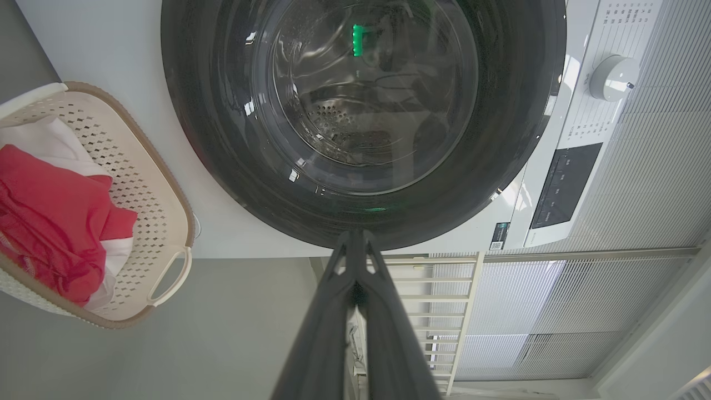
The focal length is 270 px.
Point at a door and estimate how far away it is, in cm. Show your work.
Pixel: (517, 139)
Endpoints: (181, 125), (545, 125)
Apparent size = 545 − 181 = 364 px
True size ≈ 46.7 cm
Distance from the camera = focal length × true size ÷ apparent size = 270 × 46.7 ÷ 364 = 34.6 cm
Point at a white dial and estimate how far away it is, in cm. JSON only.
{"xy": [610, 75], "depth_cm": 33.8}
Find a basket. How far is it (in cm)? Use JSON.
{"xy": [166, 183], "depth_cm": 43.3}
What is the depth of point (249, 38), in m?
0.343
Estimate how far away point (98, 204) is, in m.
0.365
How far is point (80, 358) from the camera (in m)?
0.398
